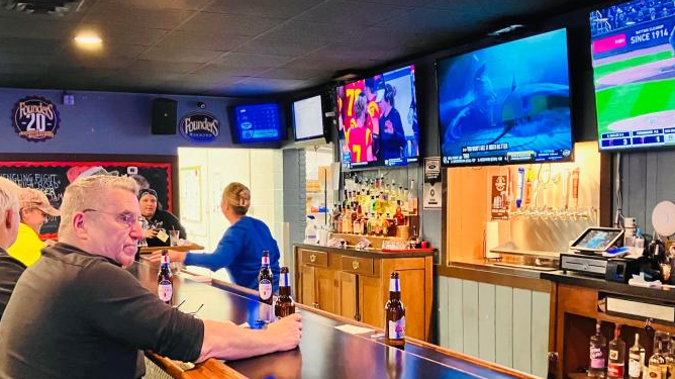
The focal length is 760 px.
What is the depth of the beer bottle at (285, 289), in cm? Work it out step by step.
Edge pixels: (284, 266), (284, 317)
Physical size ≈ 21.2 cm
Size in the image = 317 − 266 = 51 px
Depth = focal length × physical size / size in the image = 760 × 21.2 / 51 = 315.9 cm
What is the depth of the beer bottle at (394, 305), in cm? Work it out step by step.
Edge pixels: (395, 271), (394, 347)
Physical size ≈ 27.5 cm
Size in the image = √((395 − 394)² + (347 − 271)²) = 76 px
Depth = focal length × physical size / size in the image = 760 × 27.5 / 76 = 275.0 cm
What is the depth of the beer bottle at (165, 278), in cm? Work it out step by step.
Edge pixels: (165, 252), (165, 303)
Physical size ≈ 25.8 cm
Size in the image = 303 − 252 = 51 px
Depth = focal length × physical size / size in the image = 760 × 25.8 / 51 = 384.5 cm
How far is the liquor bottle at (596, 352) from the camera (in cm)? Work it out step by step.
Edge pixels: (599, 321), (596, 377)
Physical size ≈ 33.2 cm
Size in the image = √((599 − 596)² + (377 − 321)²) = 56 px
Depth = focal length × physical size / size in the image = 760 × 33.2 / 56 = 450.6 cm
